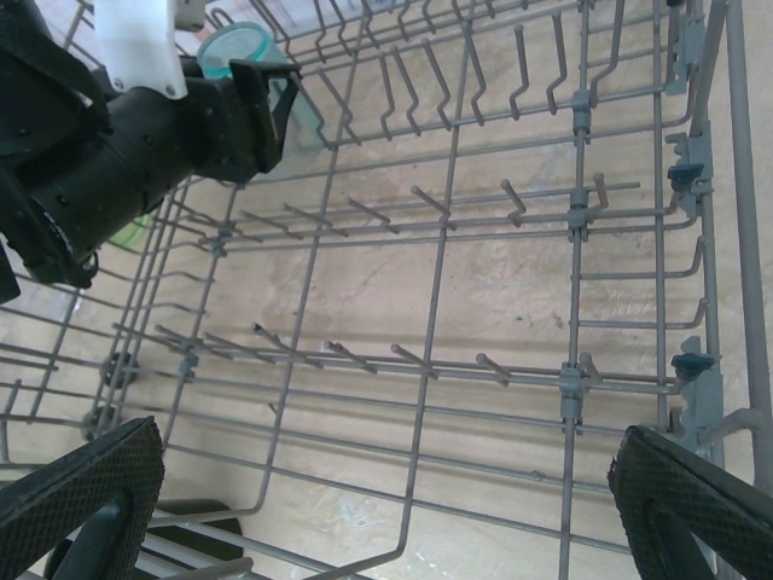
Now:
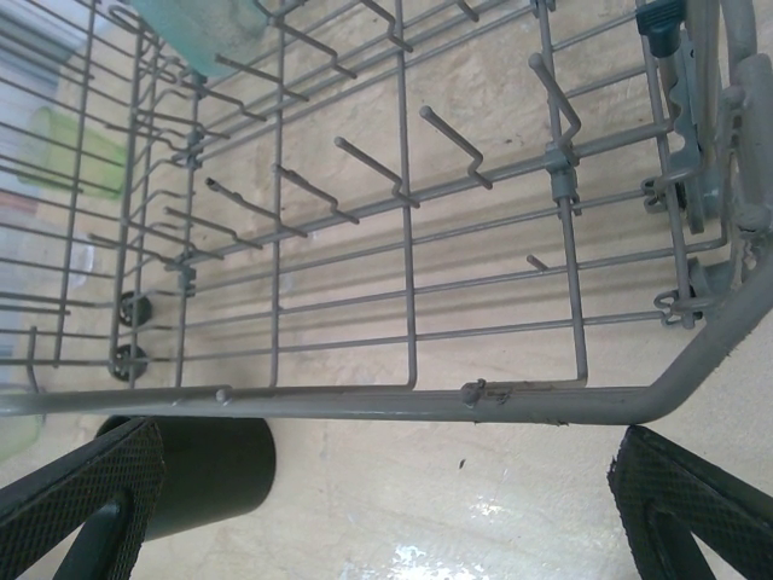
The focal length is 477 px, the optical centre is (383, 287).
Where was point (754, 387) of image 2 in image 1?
out of view
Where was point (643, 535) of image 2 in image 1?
on the gripper
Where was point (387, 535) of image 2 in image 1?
out of view
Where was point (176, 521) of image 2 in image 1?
out of view
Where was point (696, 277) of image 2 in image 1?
hidden
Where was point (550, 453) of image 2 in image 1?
out of view
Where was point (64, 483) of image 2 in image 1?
on the gripper
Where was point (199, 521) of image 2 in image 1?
out of view
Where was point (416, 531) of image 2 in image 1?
out of view
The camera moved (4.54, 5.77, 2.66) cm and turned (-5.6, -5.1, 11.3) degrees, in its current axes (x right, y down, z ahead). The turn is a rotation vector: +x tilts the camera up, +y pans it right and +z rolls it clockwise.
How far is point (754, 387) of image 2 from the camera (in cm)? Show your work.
In image 1: out of view, so can't triangulate
Depth by eye ≈ 20.1 cm
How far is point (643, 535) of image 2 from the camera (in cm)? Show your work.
In image 1: it moves with the camera, so can't triangulate
Depth by eye ≈ 8.5 cm
